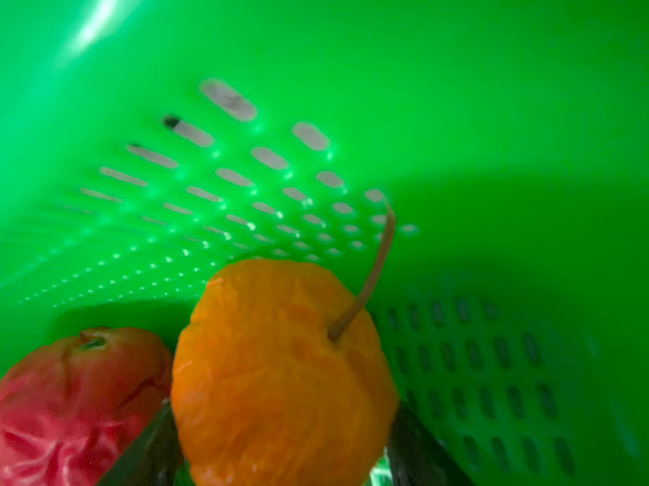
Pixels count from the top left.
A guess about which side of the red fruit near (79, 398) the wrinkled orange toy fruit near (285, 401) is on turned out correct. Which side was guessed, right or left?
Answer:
Right.
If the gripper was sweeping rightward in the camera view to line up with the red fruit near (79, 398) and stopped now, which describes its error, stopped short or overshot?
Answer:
Overshot.
